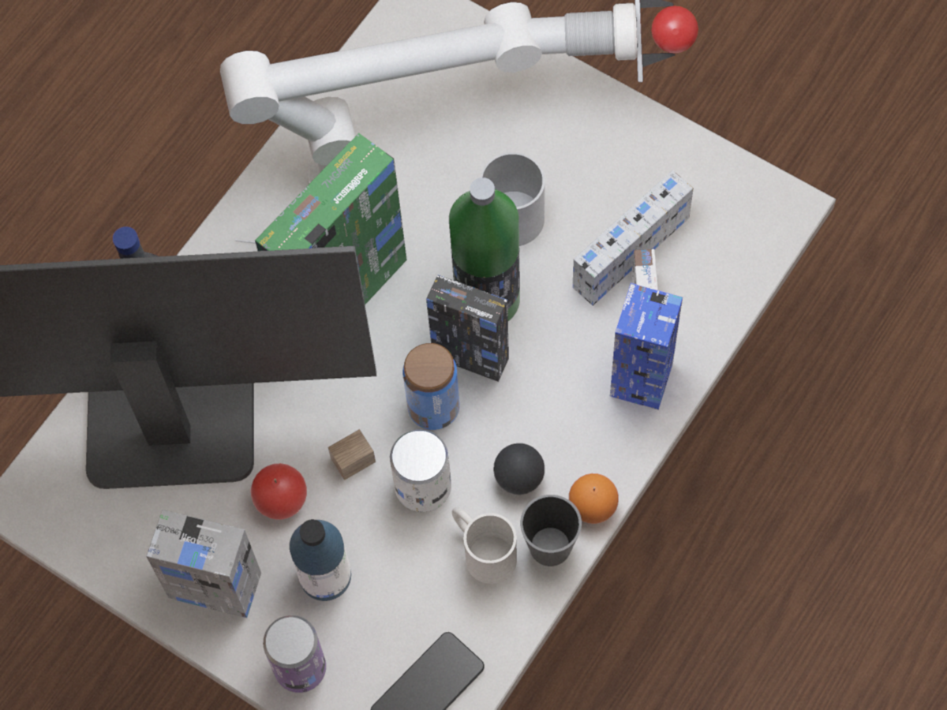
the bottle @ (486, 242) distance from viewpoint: 2.58 meters
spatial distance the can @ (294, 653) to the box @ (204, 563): 0.15 meters
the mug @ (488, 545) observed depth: 2.67 meters
